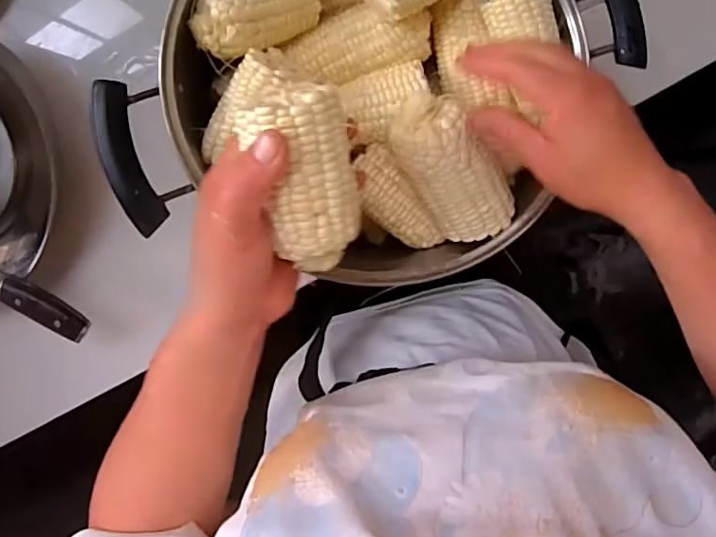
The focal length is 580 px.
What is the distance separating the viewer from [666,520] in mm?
211

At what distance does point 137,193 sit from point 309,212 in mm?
139

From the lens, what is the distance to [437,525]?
0.803 ft

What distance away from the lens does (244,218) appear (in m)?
0.280

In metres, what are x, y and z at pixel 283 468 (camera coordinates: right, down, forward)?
(-0.038, 0.105, 0.291)

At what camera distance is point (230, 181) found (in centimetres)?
27.2

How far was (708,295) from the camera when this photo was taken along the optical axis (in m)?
0.298

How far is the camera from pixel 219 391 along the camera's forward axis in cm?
32.6

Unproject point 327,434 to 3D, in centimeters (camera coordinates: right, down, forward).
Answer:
(-1.6, 9.0, 30.5)

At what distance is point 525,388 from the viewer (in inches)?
12.19

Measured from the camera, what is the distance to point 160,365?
1.037ft

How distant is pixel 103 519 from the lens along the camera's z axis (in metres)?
0.332

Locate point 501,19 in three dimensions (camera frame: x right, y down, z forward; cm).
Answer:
(10.3, -17.5, 37.5)
